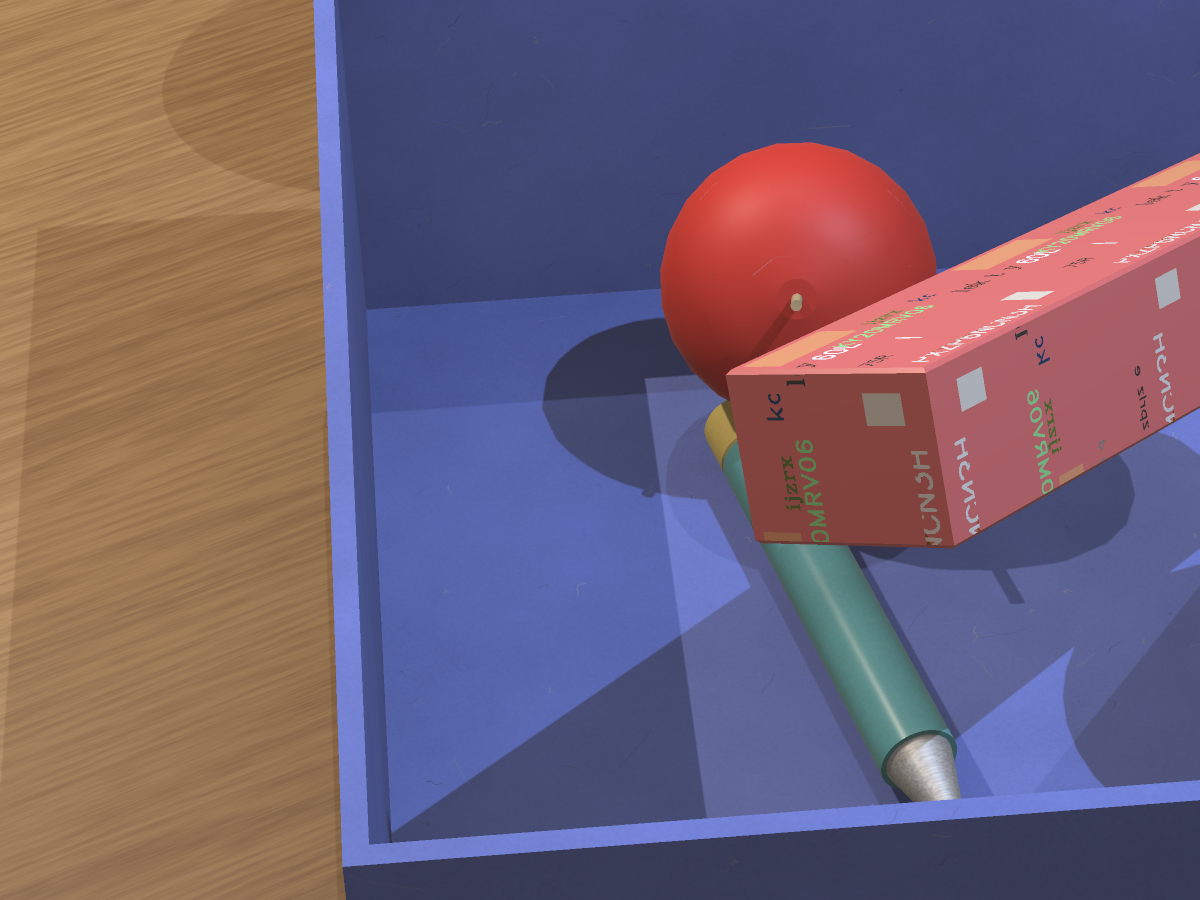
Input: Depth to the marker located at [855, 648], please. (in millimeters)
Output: 766 millimeters.
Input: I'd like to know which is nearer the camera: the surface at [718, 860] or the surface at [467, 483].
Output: The surface at [718, 860].
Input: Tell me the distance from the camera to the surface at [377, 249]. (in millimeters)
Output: 874 millimeters.
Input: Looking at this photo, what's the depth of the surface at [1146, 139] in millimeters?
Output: 871 millimeters.
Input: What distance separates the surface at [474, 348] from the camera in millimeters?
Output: 873 millimeters.
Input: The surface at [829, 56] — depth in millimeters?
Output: 847 millimeters.
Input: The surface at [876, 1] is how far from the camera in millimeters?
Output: 837 millimeters.
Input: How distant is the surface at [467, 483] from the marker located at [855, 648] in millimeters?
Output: 117 millimeters.
